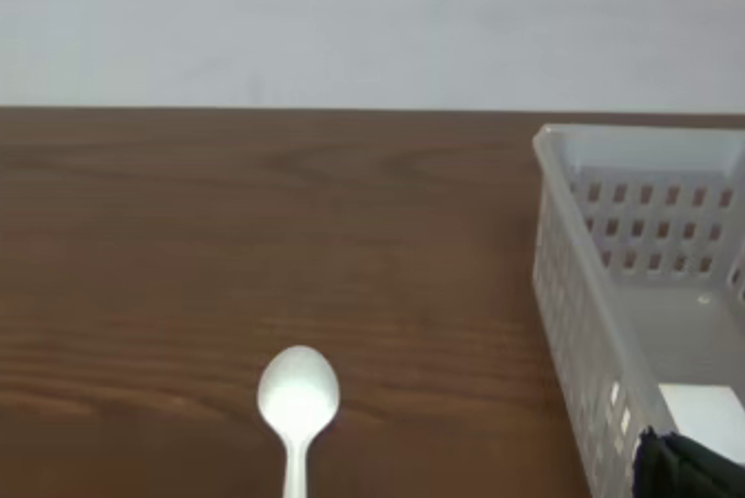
If I jog the gripper right, will it be heading away from the white basket located at <726, 275>? Return a boolean.
False
Which way along the image's horizontal axis does the white basket located at <726, 275> need to go to meet the spoon located at <299, 395>? Reply with left or right.
Left.
Which way does the white basket located at <726, 275> have to go in the picture to reach the spoon located at <299, 395>? Up or down?
Down.
